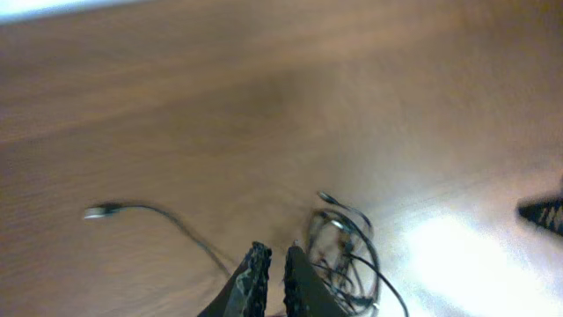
hey which is further back, point (472,107) or point (255,156) -> point (472,107)
Give me the range from the camera to point (298,86). -> about 41.9 cm
Point (254,16) is how far from the camera? -> about 41.5 cm
How far apart are point (254,16) and point (255,156) in real space, point to point? -> about 20.5 cm
Estimate the distance from the camera to point (319,58). -> about 42.9 cm
Check whether the distance from the camera to point (427,246) is below 69 cm. True or false? -> true
Report the point-to-point distance between point (472,107) and point (427,246). -> about 24.5 cm
For this image, determine the depth of point (244,52). -> about 40.7 cm
